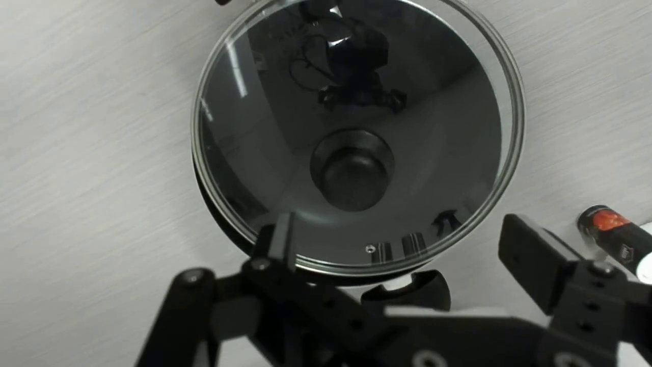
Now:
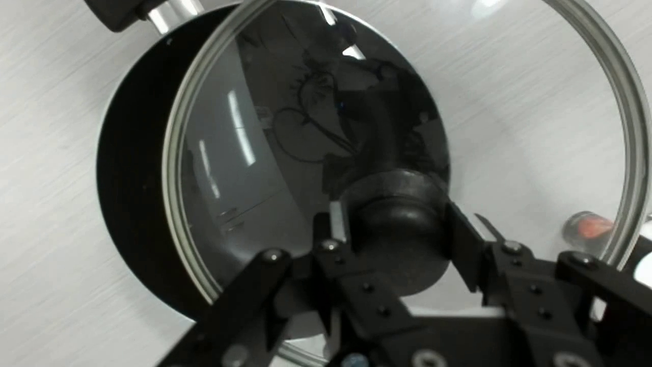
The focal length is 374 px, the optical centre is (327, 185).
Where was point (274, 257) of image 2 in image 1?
on the gripper
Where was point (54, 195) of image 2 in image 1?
[128, 137]
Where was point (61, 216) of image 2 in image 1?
[132, 156]
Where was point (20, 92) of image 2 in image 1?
[105, 39]
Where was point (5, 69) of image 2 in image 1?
[93, 16]
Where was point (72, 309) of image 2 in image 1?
[134, 237]
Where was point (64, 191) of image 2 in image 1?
[137, 134]
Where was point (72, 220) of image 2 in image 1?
[141, 161]
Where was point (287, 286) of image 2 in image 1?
on the gripper
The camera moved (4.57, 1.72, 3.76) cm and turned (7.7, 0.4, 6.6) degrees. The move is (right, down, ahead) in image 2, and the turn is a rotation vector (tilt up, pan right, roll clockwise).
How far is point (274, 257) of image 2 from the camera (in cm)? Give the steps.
Same point in image 1: it moves with the camera, so can't triangulate
Estimated depth ~ 11.5 cm
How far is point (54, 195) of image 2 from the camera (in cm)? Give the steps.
Same point in image 1: (128, 137)
Lens distortion: small
Corrected for the turn = (128, 137) rotated by (-7.7, -0.4, -6.6) degrees = (124, 211)
Shift in x = 124 - 54 = 70 px
Pixels from centre = 124 - 327 = -203 px
Depth = (focal length * move right - pixels from centre * move ahead) / shift = (374 * 4.57 - (-203) * 3.76) / 70 = (1709.18 - (-763.28)) / 70 = 2472.46 / 70 = 35.3 cm
